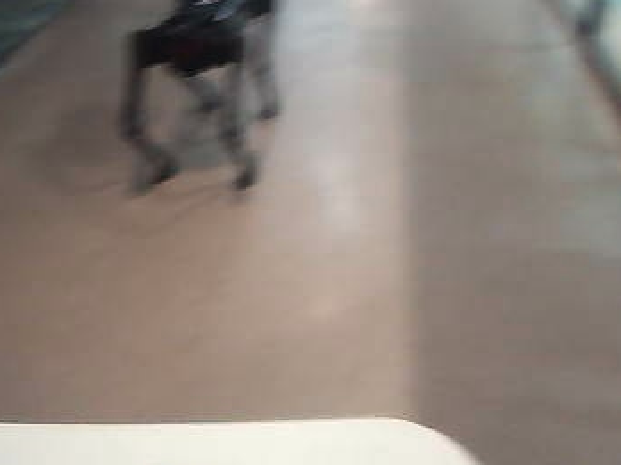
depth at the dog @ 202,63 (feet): 6.9
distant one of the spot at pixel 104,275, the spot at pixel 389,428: spot at pixel 104,275
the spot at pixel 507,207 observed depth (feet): 7.2
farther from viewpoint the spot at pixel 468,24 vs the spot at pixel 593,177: spot at pixel 468,24
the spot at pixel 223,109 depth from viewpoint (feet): 7.7
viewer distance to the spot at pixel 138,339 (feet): 5.5
